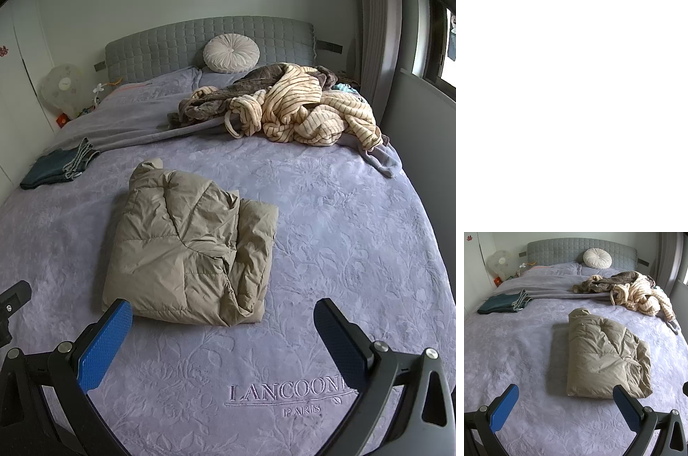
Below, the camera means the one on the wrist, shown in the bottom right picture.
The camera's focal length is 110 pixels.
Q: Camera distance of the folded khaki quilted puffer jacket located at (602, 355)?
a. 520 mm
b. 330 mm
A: b. 330 mm
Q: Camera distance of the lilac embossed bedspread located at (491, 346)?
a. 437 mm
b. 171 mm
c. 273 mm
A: a. 437 mm
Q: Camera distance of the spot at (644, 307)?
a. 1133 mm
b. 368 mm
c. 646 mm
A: c. 646 mm
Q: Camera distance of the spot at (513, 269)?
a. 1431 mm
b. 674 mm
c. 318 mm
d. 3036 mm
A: a. 1431 mm
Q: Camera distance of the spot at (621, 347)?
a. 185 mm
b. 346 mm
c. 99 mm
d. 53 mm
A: b. 346 mm
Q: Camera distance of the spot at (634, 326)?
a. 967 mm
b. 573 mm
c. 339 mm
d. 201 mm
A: b. 573 mm
